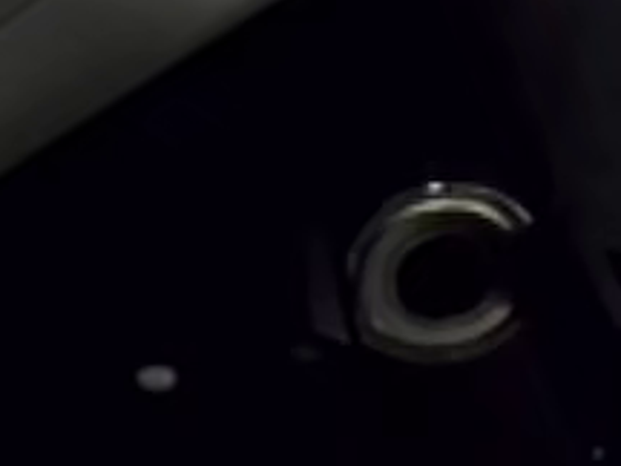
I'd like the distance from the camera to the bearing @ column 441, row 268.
Around 7.4 in
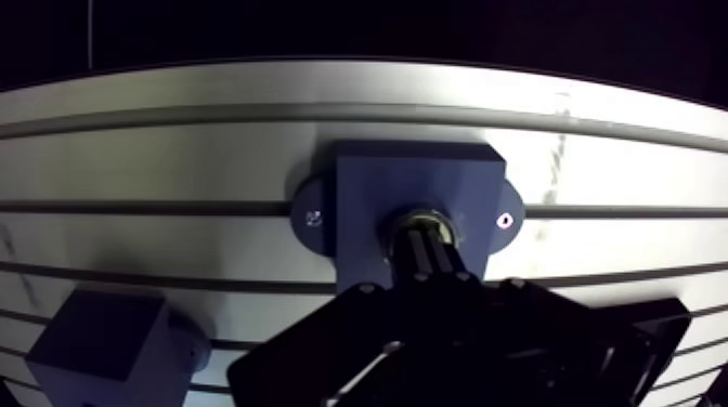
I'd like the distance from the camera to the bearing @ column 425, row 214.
Around 7.0 in
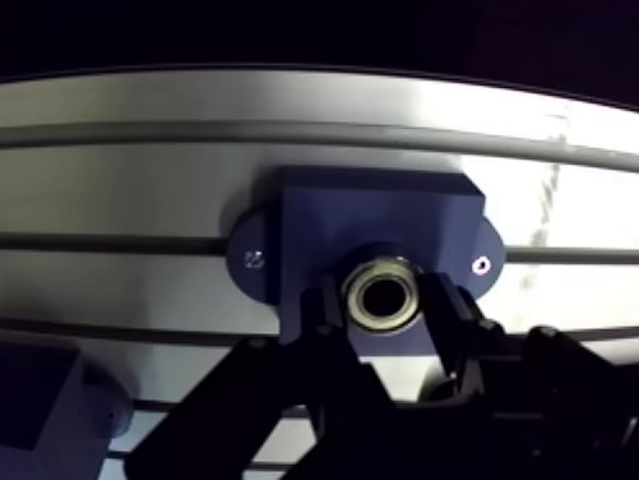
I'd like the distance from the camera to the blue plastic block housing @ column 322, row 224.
Around 6.9 in
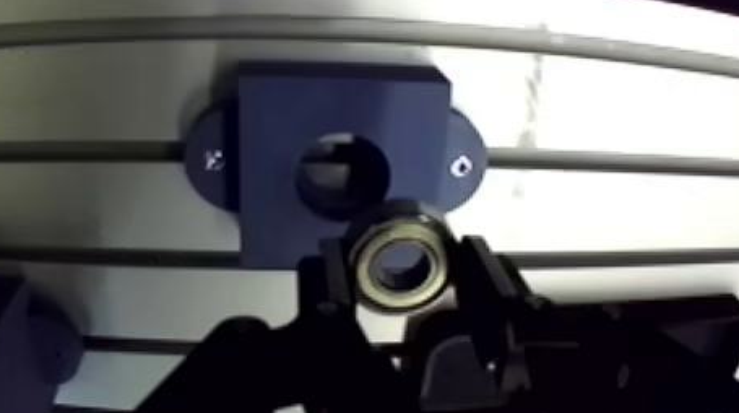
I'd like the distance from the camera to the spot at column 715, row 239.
Around 11.5 in
